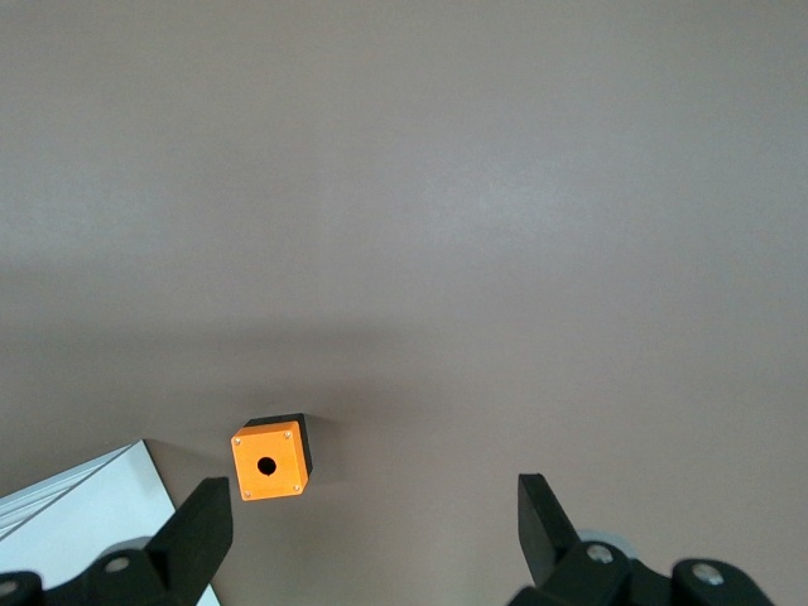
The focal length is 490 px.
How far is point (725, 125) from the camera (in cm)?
56.7
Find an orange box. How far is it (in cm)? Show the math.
Position in the image: (270, 447)
Endpoints: (235, 463), (310, 451)
Size in pixels = √((310 − 235)² + (463 − 451)²) = 76 px
Real size ≈ 8.7 cm
Depth = focal length × real size ÷ size in pixels = 490 × 8.7 ÷ 76 = 56.1 cm
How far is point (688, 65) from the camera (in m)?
0.56
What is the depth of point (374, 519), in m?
0.63
